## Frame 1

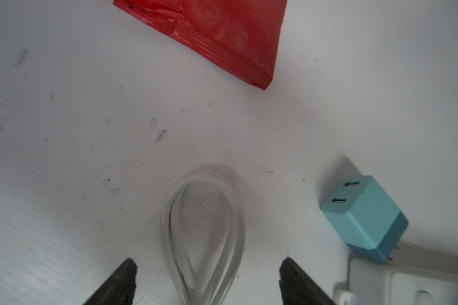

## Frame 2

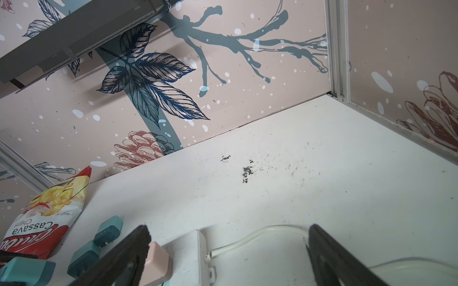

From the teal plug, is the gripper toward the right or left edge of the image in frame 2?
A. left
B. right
B
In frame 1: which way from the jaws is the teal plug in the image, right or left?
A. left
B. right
B
